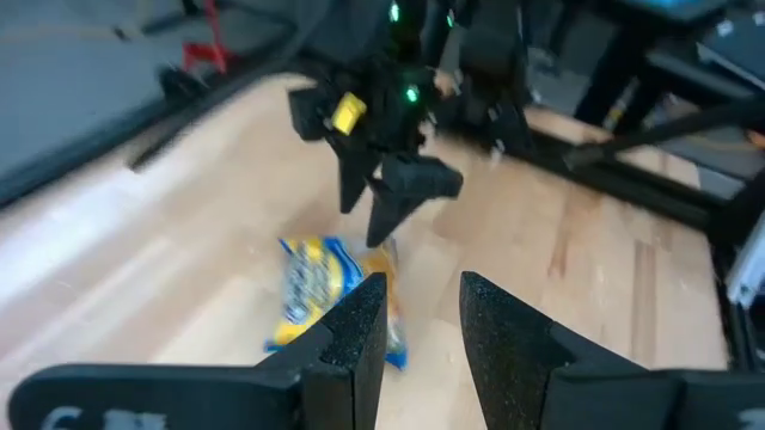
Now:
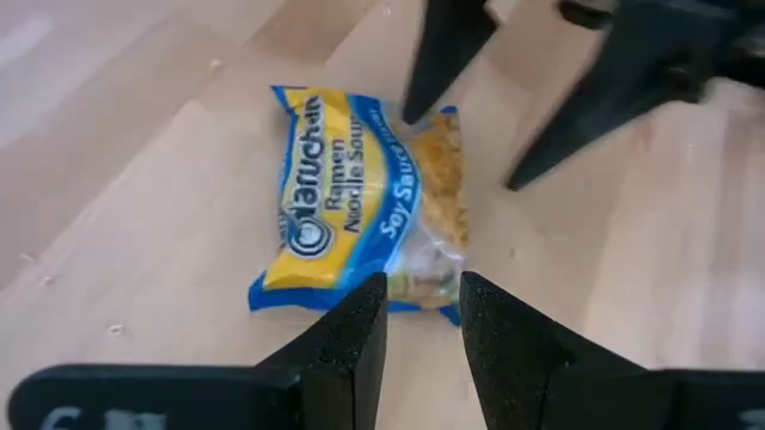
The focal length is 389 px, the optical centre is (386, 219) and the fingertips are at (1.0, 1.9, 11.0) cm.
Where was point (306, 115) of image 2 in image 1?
[298, 252]
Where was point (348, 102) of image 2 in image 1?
[321, 241]
